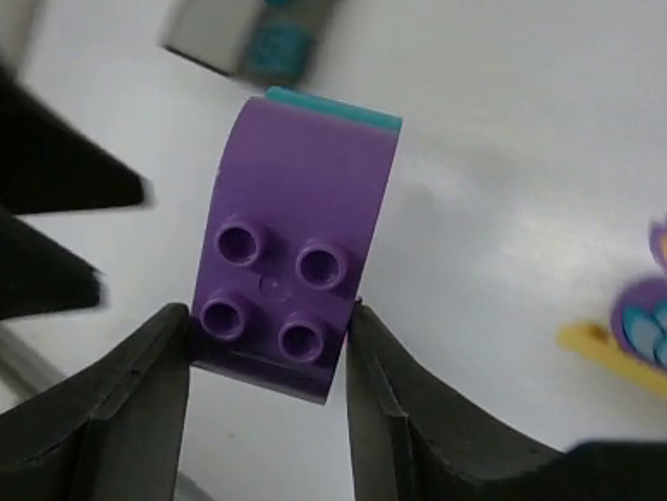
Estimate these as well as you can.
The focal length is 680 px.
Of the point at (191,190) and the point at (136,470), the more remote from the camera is the point at (191,190).
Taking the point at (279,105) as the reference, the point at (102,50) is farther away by 460 mm.
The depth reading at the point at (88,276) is 220 mm.
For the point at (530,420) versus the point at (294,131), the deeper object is the point at (530,420).
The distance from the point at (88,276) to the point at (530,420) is 234 mm.
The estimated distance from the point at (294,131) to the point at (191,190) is 388 mm.
